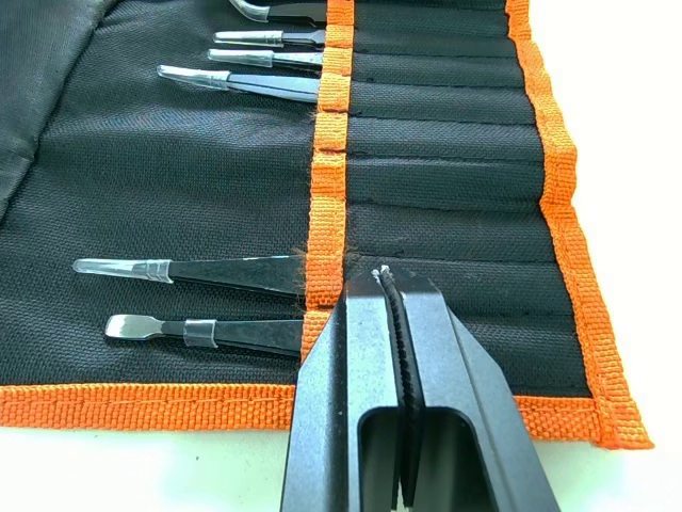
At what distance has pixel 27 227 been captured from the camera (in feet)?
0.372

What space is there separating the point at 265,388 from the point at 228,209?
52 mm

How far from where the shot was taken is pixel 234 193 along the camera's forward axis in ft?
0.398

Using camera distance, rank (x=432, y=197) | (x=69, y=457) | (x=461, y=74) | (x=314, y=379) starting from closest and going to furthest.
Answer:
(x=314, y=379) → (x=69, y=457) → (x=432, y=197) → (x=461, y=74)

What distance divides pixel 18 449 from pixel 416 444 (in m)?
0.091

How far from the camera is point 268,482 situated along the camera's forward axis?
9.1 centimetres

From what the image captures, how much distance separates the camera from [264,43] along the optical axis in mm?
152

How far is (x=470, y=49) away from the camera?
0.155m

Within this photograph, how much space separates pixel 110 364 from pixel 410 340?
75 millimetres

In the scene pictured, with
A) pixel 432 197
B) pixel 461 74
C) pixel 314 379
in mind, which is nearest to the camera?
pixel 314 379

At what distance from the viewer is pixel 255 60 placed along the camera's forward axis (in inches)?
5.77

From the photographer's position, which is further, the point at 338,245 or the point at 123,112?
the point at 123,112

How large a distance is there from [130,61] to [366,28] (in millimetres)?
85

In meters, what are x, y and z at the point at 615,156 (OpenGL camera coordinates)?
(0.091, 0.032, -0.137)

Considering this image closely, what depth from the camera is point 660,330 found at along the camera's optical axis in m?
0.109

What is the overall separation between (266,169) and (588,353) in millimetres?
98

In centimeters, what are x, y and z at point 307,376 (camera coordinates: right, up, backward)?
(-0.5, -1.9, -6.4)

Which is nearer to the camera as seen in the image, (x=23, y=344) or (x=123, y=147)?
(x=23, y=344)

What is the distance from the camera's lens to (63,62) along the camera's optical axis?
137mm

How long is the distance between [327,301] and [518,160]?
0.070 m

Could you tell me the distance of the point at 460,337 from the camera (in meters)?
0.071

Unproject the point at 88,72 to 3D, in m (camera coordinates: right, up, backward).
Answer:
(-0.085, 0.061, -0.139)

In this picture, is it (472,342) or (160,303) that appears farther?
(160,303)
